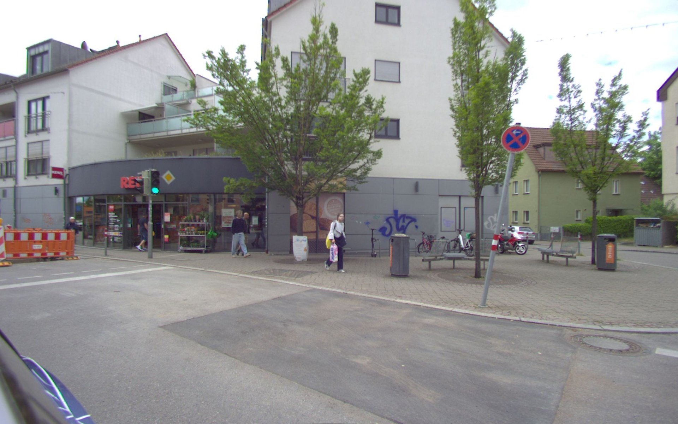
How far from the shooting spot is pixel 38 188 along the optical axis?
22935 mm

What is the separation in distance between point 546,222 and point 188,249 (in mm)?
30219

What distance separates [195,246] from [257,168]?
674 cm

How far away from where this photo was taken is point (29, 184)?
77.1 feet

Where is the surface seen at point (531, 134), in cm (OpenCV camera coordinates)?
(313, -118, 558)

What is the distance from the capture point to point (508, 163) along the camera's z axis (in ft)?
28.3

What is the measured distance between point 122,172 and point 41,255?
21.1 ft

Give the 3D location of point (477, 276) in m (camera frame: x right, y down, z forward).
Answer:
(3.55, 1.57, 8.73)

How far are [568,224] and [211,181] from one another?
31469mm

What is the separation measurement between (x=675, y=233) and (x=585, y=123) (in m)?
17.1

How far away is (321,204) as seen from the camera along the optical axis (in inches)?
659

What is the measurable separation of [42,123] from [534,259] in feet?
95.8

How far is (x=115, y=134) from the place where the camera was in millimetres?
24423

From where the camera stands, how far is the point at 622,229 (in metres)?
30.0

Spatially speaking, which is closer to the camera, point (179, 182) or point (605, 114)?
point (605, 114)

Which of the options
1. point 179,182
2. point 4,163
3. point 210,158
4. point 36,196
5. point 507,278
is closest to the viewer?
point 507,278

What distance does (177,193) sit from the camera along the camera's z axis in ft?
56.2

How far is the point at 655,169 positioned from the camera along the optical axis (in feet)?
135

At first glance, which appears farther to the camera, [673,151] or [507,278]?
[673,151]

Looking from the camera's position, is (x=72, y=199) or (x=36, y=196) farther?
(x=36, y=196)

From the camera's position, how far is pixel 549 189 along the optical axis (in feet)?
105

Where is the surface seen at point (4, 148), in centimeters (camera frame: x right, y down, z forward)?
(-2321, -423, 2485)

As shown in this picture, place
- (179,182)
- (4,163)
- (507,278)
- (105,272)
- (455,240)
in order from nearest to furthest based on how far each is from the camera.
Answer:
(507,278)
(105,272)
(455,240)
(179,182)
(4,163)
